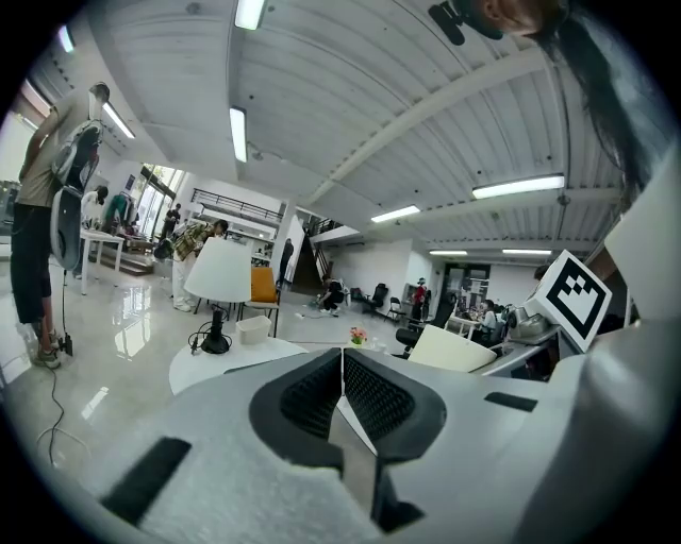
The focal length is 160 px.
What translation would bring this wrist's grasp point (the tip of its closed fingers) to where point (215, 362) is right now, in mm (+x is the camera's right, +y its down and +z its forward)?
(-375, 218, 252)

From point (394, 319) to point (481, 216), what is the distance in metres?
3.468

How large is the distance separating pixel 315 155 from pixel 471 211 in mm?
3002

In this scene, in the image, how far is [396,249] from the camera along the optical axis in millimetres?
5006

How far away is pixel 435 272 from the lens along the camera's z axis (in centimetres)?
519.7

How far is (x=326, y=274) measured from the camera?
5.279 meters

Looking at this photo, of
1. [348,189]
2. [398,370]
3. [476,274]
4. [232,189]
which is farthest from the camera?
[476,274]

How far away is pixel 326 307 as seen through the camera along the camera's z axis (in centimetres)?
394.2

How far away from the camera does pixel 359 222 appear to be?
468.2 centimetres

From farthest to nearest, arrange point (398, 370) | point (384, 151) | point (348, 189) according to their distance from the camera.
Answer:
point (348, 189) → point (384, 151) → point (398, 370)

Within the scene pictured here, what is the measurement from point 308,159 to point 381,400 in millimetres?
3207

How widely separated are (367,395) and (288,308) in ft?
12.134

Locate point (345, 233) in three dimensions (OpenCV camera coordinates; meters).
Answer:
(0.144, -1.207, 5.061)

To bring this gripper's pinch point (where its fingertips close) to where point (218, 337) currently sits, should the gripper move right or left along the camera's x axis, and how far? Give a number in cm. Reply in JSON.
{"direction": "left", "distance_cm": 40.9}

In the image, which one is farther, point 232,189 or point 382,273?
point 382,273

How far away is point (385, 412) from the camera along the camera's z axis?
0.060m

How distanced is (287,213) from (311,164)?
4.715 ft

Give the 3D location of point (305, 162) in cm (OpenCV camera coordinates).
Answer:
(-63.2, -198.1, 256.0)

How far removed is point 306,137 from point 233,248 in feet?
8.059

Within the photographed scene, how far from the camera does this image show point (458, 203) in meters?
2.555

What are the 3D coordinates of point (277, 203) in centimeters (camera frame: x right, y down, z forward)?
(-180.7, -192.1, 420.4)

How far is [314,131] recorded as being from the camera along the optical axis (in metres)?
1.808

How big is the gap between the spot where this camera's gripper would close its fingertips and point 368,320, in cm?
427.6

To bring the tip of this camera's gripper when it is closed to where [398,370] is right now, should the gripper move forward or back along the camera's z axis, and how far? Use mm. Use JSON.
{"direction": "back", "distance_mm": 39}

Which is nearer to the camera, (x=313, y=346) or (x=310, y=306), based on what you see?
(x=313, y=346)

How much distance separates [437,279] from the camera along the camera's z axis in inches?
206.43

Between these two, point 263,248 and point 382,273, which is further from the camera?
point 382,273
